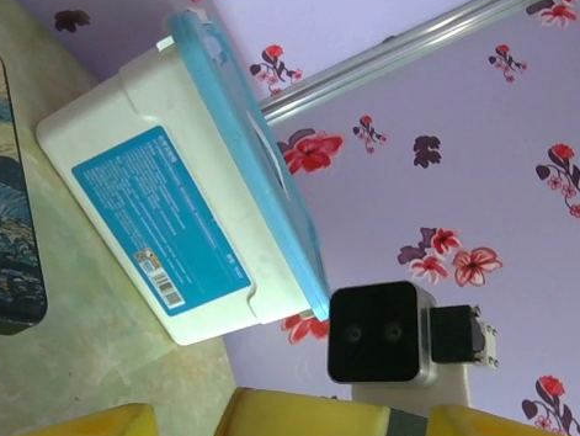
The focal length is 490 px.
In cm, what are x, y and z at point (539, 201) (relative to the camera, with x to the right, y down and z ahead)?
(36.8, -2.4, 71.3)

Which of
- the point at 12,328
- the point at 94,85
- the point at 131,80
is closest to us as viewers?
the point at 12,328

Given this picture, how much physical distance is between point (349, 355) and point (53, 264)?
0.296 meters

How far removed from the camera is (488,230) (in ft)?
2.357

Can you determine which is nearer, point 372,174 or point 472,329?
point 472,329

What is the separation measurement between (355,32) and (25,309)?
701mm

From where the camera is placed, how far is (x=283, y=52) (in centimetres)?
77.4

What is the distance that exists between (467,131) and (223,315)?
0.502 m

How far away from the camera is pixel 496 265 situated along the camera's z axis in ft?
2.294

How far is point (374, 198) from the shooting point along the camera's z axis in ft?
2.558

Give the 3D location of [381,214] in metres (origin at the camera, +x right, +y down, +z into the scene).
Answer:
(0.144, -0.004, 0.768)

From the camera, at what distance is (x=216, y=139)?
0.427 metres

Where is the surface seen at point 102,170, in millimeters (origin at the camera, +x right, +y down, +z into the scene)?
(-175, -44, 452)

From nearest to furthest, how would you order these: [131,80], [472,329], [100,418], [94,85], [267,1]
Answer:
[100,418]
[472,329]
[131,80]
[94,85]
[267,1]

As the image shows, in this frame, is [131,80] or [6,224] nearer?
[6,224]

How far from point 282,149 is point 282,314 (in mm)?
407

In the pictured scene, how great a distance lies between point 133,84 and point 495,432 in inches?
16.19

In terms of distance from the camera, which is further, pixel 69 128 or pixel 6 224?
pixel 69 128

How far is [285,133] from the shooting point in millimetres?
860

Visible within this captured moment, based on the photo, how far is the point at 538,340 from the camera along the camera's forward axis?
25.63 inches

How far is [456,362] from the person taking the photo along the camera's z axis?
189mm

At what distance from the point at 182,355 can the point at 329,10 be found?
0.532 metres

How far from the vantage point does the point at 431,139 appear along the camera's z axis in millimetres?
788
